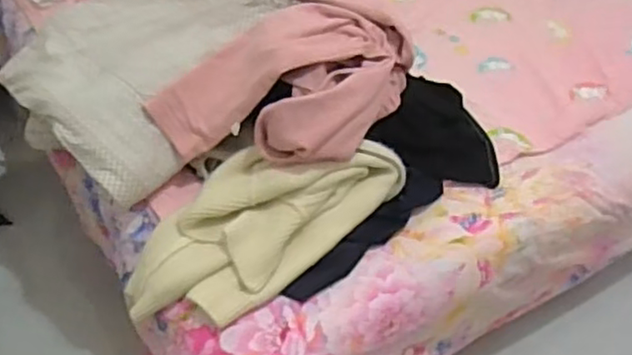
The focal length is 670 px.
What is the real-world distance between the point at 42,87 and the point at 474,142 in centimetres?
77.3

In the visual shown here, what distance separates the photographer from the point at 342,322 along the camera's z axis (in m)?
0.995

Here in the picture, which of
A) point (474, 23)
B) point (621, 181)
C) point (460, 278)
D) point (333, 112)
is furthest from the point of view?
point (474, 23)

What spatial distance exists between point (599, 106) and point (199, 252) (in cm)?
84.5

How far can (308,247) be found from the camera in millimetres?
1024

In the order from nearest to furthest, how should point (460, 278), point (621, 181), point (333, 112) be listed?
point (333, 112) → point (460, 278) → point (621, 181)

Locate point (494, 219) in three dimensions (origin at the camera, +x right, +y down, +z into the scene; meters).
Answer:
(0.296, 0.069, 1.123)

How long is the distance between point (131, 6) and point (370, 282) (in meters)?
0.662

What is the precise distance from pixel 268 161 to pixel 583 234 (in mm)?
602

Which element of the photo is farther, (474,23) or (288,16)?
(474,23)

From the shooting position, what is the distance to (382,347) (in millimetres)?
1042

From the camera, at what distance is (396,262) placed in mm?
1049

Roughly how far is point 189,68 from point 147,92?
0.079 metres

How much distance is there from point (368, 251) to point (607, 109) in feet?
2.025

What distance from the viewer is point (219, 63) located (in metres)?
1.080

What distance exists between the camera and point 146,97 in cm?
105.2

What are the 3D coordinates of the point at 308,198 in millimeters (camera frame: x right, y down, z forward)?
(-11, 32, 1015)

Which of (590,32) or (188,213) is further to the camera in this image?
(590,32)

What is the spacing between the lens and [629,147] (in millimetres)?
1279

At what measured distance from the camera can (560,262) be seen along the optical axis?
4.114 feet

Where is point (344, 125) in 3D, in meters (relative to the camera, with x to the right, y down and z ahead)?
(0.041, -0.076, 0.967)

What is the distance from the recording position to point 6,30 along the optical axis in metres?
1.420

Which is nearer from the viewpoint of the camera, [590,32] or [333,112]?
[333,112]
